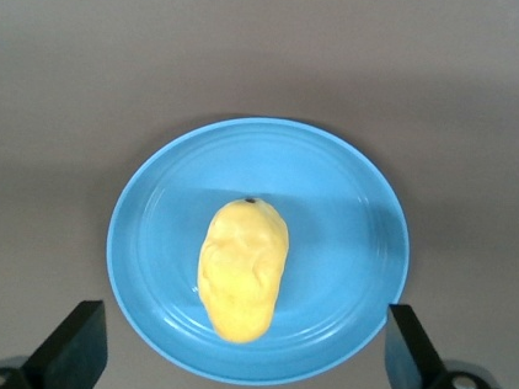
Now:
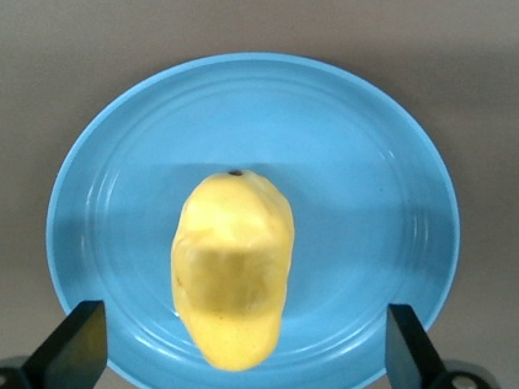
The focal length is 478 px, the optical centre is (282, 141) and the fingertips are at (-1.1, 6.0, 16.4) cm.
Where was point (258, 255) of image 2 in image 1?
[262, 260]
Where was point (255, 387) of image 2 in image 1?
[248, 362]
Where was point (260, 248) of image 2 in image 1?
[264, 255]
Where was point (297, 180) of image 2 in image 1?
[293, 207]
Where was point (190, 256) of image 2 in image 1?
[214, 257]
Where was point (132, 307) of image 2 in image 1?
[160, 294]
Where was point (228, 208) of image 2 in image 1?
[244, 226]
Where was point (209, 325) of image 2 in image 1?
[224, 307]
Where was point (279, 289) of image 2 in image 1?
[275, 286]
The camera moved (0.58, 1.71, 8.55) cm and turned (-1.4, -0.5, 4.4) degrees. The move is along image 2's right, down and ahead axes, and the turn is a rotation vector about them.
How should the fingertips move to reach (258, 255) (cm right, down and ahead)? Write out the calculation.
Match in image 1: (262, 260)
Lens distortion: small
With the camera's turn undone = (262, 260) rotated by (1.4, 0.5, -4.4) degrees = (275, 249)
Disparity in x = 275 - 258 = 17 px
Pixels from centre = 275 - 282 = -7 px
Depth = (focal length * move right - pixels from centre * move ahead) / disparity = (478 * 0.58 - (-7) * 8.55) / 17 = (277.24 - (-59.85)) / 17 = 337.09 / 17 = 19.8 cm
Right of the camera = (x - centre x) * depth / focal length = (258 - 282) * 19.8 / 478 = -1.0 cm
Down from the camera = (y - centre y) * depth / focal length = (255 - 141) * 19.8 / 478 = 4.7 cm
Offset = (right, down, depth) - fingertips = (-1.0, 4.7, 19.8) - (-1.1, 6.0, 16.4) = (0.1, -1.3, 3.4) cm
If I closed now, would that point be between the fingertips? no
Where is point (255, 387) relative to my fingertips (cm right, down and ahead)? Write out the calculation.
Match in image 1: (248, 362)
Lens distortion: small
With the camera's turn undone = (248, 362) rotated by (1.4, 0.5, -4.4) degrees = (269, 350)
Disparity in y = 350 - 387 = -37 px
Pixels from centre = 350 - 141 = 209 px
Depth = (focal length * move down - pixels from centre * move ahead) / disparity = (478 * 1.71 - 209 * 8.55) / (-37) = (817.38 - 1786.95) / (-37) = -969.57 / (-37) = 26.2 cm
Right of the camera: about -1.5 cm
Down from the camera: about 13.6 cm
Offset = (right, down, depth) - fingertips = (-1.5, 13.6, 26.2) - (-1.1, 6.0, 16.4) = (-0.4, 7.6, 9.8) cm
If I closed now, would that point be between the fingertips? no
